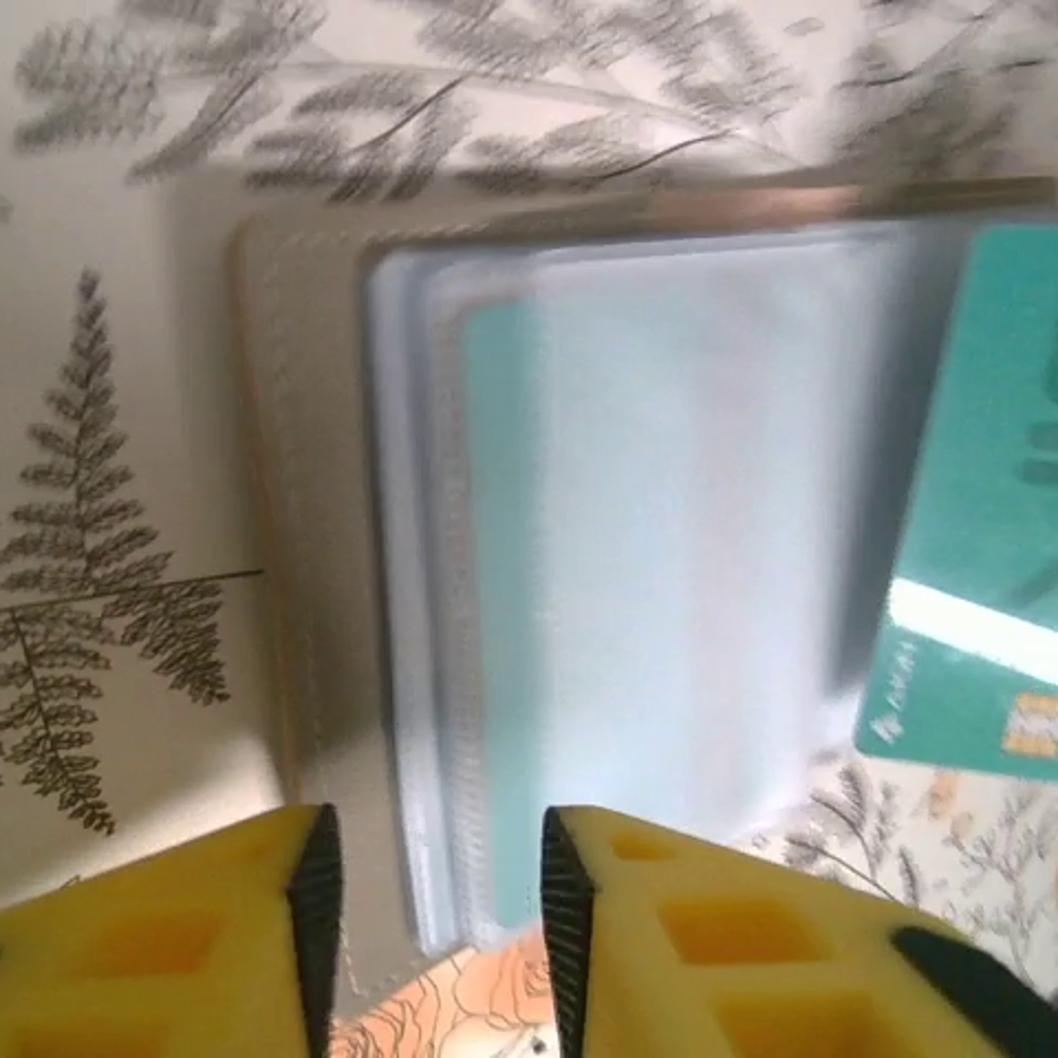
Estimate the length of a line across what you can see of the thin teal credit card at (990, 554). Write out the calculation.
Real span ≈ 8.5 cm
Opposite edges: (990, 225), (990, 772)
Span in the image = 772 − 225 = 547 px
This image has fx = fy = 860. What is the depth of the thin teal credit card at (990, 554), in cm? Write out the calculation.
Depth = focal length × real span ÷ span in the image = 860 × 8.5 ÷ 547 = 13.4 cm
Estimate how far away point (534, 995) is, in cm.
14.4
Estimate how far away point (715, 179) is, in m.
0.12
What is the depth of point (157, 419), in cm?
9.2
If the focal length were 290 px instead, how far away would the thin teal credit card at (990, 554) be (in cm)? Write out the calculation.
Depth = focal length × real span ÷ span in the image = 290 × 8.5 ÷ 547 = 4.5 cm
